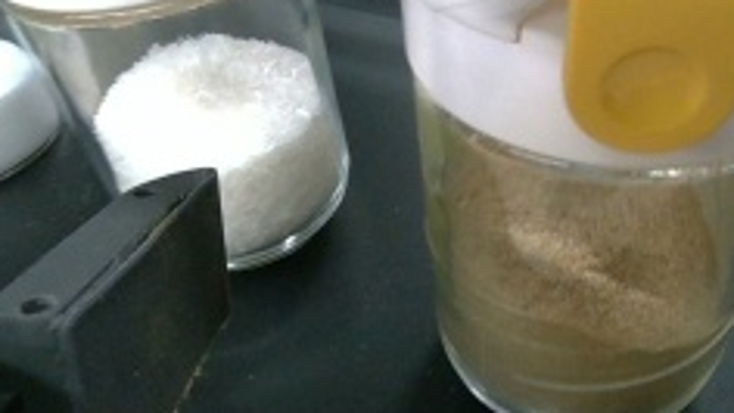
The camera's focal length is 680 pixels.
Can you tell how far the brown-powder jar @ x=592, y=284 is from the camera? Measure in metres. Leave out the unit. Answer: 0.094
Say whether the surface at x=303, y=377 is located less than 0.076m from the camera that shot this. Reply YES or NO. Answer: NO
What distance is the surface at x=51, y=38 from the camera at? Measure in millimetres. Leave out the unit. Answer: 129
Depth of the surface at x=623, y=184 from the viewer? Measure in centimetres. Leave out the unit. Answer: 7.9
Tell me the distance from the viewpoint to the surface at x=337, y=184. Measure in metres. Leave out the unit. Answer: 0.177
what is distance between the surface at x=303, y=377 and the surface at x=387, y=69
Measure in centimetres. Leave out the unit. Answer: 12.0
